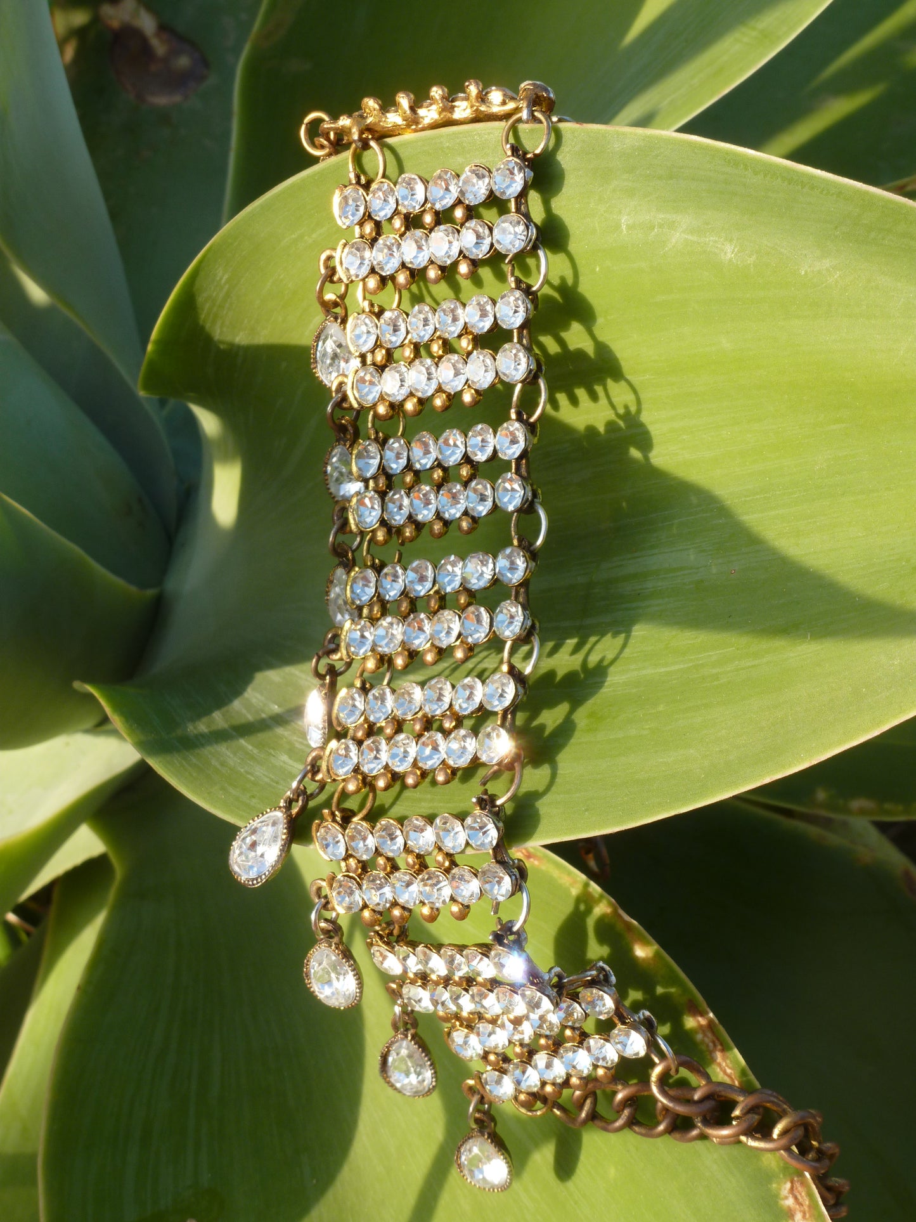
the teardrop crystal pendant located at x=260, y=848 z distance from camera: 0.209m.
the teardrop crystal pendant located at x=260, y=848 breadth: 0.008m.
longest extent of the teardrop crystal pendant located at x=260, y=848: 0.012m.
